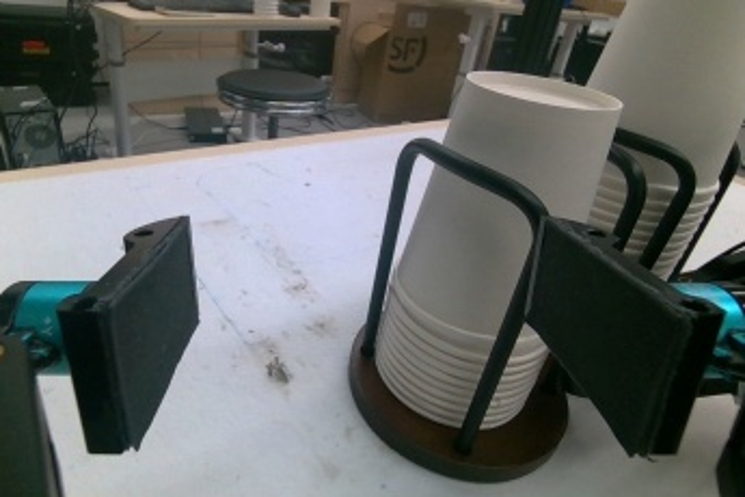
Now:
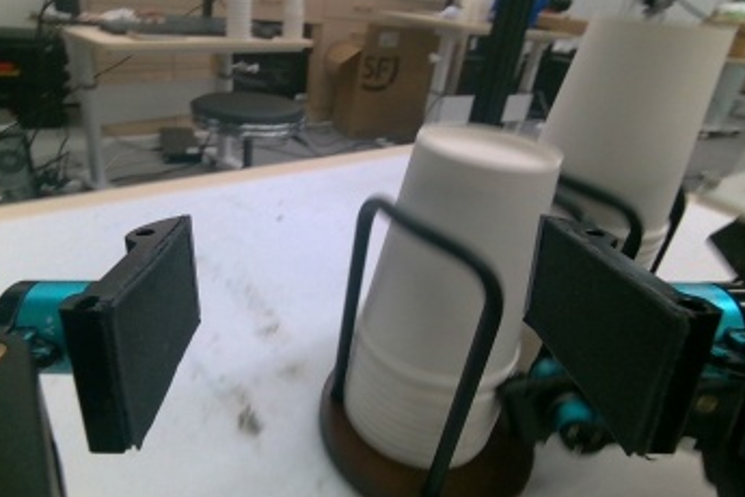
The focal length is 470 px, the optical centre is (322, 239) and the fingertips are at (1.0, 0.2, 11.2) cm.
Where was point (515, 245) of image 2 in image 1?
[569, 190]
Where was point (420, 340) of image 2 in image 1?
[458, 295]
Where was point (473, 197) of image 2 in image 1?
[527, 139]
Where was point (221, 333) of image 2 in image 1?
[250, 289]
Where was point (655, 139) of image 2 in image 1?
[711, 91]
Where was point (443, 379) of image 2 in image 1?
[479, 337]
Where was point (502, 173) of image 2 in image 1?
[558, 115]
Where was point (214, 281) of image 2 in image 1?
[244, 240]
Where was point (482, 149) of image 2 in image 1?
[534, 93]
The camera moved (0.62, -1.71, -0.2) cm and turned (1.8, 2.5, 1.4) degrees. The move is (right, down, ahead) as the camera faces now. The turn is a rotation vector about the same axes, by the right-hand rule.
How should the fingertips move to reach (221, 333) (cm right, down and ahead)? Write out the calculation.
Match in image 1: (250, 289)
Lens distortion: small
Without the rotation = (250, 289) rotated by (-1.8, -2.5, -1.4) degrees = (230, 306)
Parallax in y = 306 - 333 = -27 px
Pixels from centre = 306 - 239 = 67 px
Depth = (focal length * move down - pixels from centre * move ahead) / parallax = (470 * (-1.71) - 67 * (-0.2)) / (-27) = (-803.7 - (-13.4)) / (-27) = -790.3 / (-27) = 29.3 cm
Right of the camera = (x - centre x) * depth / focal length = (221 - 322) * 29.3 / 470 = -6.3 cm
Down from the camera = (y - centre y) * depth / focal length = (333 - 239) * 29.3 / 470 = 5.9 cm
Offset = (right, down, depth) - fingertips = (-6.3, 5.9, 29.3) - (1.0, 0.2, 11.2) = (-7.3, 5.7, 18.1) cm
Between the fingers? no
